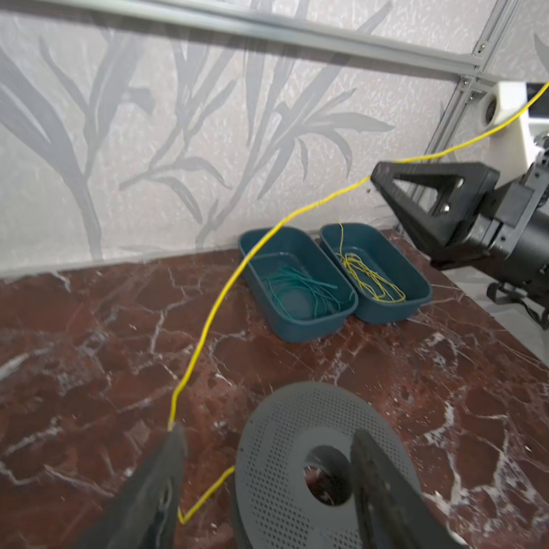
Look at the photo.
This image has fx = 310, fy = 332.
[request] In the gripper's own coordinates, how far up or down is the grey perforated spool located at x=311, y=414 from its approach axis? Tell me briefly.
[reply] The gripper should go 0.219 m down.
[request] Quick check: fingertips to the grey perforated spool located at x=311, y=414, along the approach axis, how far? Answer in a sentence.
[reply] Only counting the approach direction, the grey perforated spool located at x=311, y=414 is forward of the fingertip plane by 0.197 m.
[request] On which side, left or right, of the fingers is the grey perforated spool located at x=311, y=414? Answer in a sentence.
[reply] In the photo, the grey perforated spool located at x=311, y=414 is found to the right of the gripper.
